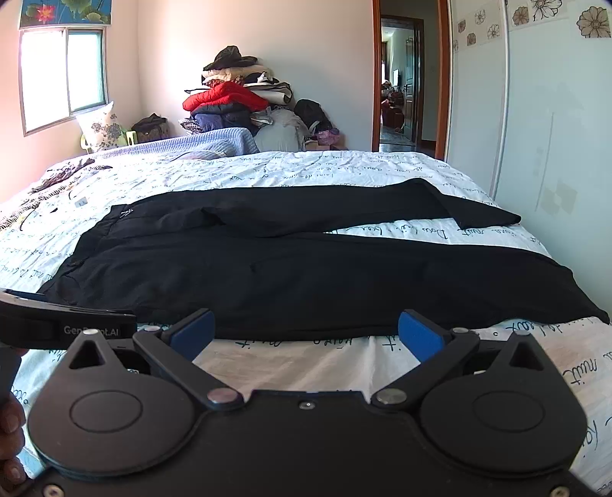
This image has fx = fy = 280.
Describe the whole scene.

A pair of black pants is spread across a bed with a white sheet printed with writing. Behind the bed are a window on the left, a tall pile of clothes against the wall and an open doorway, with pale sliding panels on the right. A dark gripper with two blue pads fills the foreground.

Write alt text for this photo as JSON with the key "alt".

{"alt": "Black pants spread out on a bed in a bedroom, with a dark gripper with blue pads in the foreground."}

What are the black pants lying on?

On the bed

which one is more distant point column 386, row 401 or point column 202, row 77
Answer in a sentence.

It's point column 202, row 77.

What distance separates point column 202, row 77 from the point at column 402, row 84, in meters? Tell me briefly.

3.106 m

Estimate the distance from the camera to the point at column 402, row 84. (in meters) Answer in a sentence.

I'd estimate 3.810 m.

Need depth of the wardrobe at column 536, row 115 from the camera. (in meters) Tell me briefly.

0.545 m, roughly.

